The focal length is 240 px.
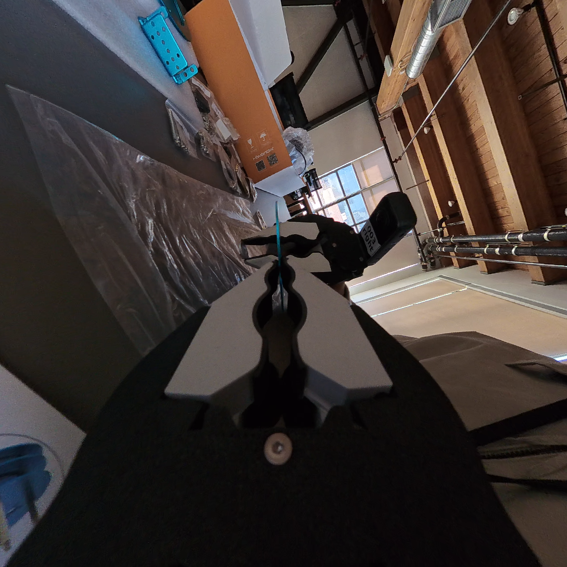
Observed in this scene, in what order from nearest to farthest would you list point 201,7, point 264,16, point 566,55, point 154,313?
point 154,313
point 201,7
point 264,16
point 566,55

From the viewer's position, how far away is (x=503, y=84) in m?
2.83

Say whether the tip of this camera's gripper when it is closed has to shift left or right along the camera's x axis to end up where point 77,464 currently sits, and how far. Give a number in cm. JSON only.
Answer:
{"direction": "left", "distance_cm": 4.4}

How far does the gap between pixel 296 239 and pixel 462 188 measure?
5.13 m

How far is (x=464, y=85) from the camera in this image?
3579 millimetres

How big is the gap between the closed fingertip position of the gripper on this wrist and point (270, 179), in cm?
37.7

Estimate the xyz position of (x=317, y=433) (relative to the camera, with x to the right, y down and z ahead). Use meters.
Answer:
(0.007, 0.033, 0.052)

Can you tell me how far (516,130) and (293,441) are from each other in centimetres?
442.7

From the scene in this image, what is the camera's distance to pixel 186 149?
247 millimetres

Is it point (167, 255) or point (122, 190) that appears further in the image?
point (167, 255)

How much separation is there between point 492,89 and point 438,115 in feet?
3.94

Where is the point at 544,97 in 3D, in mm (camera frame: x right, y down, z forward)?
(2833, -2019, 2583)

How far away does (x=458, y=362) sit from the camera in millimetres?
320

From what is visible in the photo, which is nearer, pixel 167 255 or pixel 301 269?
pixel 301 269

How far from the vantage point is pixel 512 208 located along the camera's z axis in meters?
3.16

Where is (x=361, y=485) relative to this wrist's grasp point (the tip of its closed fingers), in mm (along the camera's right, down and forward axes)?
(15, 52, -108)

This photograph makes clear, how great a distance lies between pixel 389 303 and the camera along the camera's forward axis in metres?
4.83

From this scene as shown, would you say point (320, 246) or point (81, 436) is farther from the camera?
point (320, 246)

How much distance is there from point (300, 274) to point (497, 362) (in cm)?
34.7

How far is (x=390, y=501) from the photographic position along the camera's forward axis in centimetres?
4.3

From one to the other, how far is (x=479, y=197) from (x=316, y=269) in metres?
5.25

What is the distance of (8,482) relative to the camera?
0.07 meters

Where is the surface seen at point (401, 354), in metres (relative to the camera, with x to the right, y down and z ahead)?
(0.038, 0.023, 0.075)

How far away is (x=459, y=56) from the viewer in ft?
11.23

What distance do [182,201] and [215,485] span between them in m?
0.21

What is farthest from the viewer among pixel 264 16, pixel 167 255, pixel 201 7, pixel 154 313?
pixel 264 16

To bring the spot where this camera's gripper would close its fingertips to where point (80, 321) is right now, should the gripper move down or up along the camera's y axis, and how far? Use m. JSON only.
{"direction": "down", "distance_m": 0.031}
